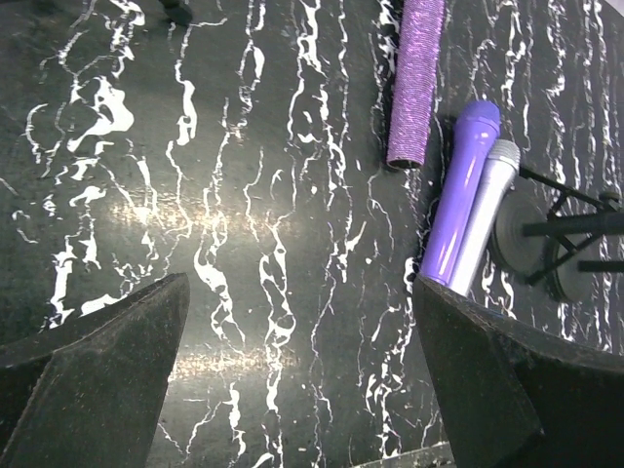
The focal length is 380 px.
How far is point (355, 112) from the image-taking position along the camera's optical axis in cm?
38.3

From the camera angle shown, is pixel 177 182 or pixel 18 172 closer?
pixel 18 172

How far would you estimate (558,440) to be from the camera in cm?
6.8

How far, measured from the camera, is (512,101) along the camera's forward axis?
0.52 m

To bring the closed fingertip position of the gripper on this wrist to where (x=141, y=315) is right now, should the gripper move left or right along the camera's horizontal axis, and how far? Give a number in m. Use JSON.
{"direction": "left", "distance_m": 0.044}

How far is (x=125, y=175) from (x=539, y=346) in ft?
0.89

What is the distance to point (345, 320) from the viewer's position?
1.191ft

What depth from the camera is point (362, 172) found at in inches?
15.07

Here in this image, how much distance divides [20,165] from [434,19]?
39.2 centimetres

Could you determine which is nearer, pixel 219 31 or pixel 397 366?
pixel 219 31

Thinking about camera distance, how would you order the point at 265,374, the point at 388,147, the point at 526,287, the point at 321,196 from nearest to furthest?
the point at 265,374 → the point at 321,196 → the point at 388,147 → the point at 526,287

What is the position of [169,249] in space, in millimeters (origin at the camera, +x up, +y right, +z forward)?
(-9, -102, 286)

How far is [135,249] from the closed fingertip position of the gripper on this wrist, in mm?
174

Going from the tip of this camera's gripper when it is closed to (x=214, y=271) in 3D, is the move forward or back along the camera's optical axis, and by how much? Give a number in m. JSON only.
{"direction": "forward", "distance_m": 0.154}

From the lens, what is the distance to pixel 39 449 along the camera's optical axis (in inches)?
2.70

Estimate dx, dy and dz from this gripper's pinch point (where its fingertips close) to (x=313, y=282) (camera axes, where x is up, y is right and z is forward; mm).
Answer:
(-23, 10, 198)

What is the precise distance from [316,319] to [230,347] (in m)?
0.08

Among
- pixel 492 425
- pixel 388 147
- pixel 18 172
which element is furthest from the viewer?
pixel 388 147

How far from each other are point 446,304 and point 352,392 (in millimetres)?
278

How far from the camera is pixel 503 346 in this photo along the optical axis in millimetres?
83

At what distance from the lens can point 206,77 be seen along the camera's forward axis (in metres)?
0.31

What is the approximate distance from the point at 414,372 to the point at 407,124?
0.26 meters

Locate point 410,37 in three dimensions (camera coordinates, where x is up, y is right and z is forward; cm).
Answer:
(20.4, 10.8, 38.7)

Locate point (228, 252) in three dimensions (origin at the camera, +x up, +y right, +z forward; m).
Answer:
(-0.012, -0.062, 0.309)

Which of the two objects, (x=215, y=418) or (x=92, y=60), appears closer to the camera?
(x=92, y=60)

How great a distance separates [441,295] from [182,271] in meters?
0.22

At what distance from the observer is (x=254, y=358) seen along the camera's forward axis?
31.5 cm
